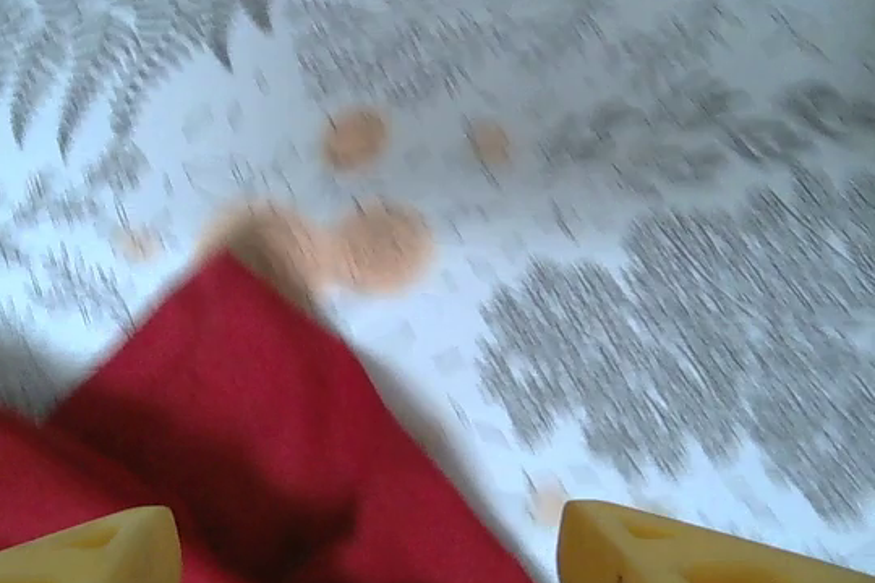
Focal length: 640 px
Project the fingertip-to-red cloth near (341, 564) vector onto the approach axis: how long is it? Tell me briefly.
6.9 centimetres or so.

side-to-side offset of the red cloth from fingertips
Tell me briefly.
Best guess: 0.7 centimetres left.

Up or down from the gripper's aim in the wrist cam: how far to the red cloth? Tell me briefly.
8.3 centimetres down in the tool frame.

